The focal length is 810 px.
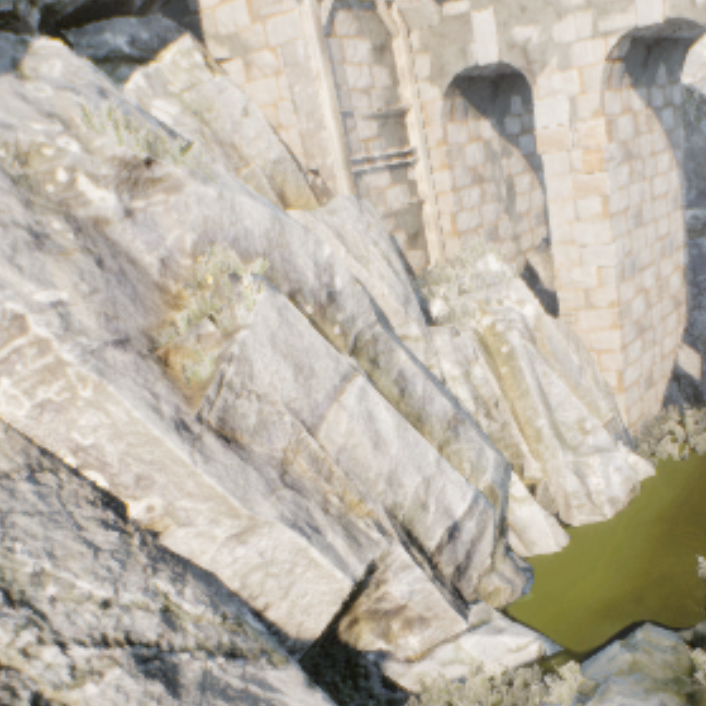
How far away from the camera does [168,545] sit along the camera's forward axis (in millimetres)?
8092

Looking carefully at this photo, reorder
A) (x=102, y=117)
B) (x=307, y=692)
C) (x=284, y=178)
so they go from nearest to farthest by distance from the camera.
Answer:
(x=307, y=692), (x=102, y=117), (x=284, y=178)

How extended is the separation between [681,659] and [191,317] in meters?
6.52

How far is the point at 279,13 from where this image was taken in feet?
45.5

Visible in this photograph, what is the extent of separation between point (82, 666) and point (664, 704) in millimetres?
5365

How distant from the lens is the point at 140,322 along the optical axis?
29.9 ft

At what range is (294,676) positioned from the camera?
25.2 feet

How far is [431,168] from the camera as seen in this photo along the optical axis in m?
15.8

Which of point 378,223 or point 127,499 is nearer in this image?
point 127,499

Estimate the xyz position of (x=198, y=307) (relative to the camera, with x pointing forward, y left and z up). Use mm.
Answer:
(9499, 1627, 388)

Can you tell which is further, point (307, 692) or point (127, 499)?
point (127, 499)

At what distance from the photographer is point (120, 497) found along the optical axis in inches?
325

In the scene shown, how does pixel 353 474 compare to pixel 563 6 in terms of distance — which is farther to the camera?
pixel 563 6

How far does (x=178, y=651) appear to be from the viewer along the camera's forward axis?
721 cm

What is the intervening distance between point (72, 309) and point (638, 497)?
9085 mm

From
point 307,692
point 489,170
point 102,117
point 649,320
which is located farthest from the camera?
point 489,170

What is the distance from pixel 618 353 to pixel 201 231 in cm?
780

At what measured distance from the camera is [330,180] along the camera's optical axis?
46.3 feet

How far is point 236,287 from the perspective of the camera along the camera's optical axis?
9.54m

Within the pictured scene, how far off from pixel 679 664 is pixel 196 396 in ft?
19.5

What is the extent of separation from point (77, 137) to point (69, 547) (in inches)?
183

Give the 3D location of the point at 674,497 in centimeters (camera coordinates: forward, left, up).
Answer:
(1265, -531, -236)

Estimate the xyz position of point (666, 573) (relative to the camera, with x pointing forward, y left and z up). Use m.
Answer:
(10.55, -4.40, -3.06)
